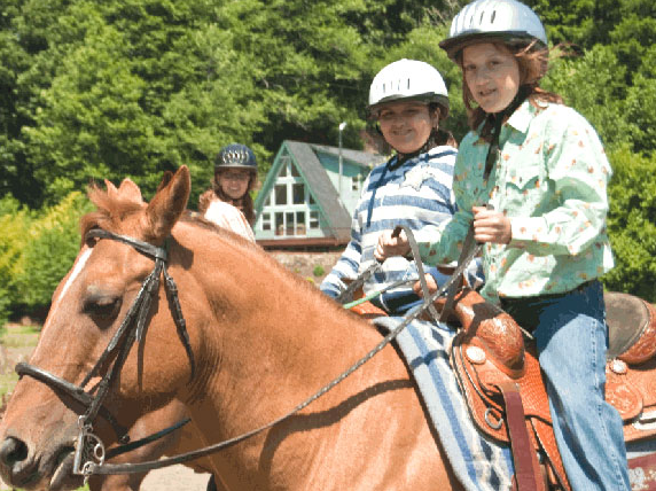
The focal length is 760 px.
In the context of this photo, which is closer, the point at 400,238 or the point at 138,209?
the point at 138,209

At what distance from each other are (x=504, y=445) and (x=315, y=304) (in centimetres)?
89

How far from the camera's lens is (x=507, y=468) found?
2.79 m

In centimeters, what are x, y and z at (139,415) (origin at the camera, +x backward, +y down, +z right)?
(-269, 61, -67)

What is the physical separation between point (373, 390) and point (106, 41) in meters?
41.2

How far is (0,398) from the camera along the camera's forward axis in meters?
12.4

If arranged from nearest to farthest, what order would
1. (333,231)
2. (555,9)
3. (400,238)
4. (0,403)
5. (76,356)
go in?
(76,356) < (400,238) < (0,403) < (333,231) < (555,9)

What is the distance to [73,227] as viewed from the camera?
2729 cm

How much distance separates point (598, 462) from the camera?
9.24ft

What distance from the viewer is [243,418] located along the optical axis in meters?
2.84

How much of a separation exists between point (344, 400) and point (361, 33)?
61.1 meters

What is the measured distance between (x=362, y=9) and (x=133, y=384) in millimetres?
57810

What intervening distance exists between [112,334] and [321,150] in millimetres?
48151

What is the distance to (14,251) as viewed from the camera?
30.7 metres

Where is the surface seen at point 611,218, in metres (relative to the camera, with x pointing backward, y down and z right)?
(-32.46, -1.16, 12.18)

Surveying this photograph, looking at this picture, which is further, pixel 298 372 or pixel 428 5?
pixel 428 5

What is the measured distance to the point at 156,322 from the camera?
261 cm

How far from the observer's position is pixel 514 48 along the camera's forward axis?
3.09 m

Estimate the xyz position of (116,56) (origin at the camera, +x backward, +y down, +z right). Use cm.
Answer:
(-4108, -1027, -1152)

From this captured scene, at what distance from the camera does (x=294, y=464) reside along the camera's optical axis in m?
2.80

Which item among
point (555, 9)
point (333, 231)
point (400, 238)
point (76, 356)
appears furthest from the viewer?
point (555, 9)

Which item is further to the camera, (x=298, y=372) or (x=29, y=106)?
(x=29, y=106)

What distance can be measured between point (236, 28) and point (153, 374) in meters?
50.4
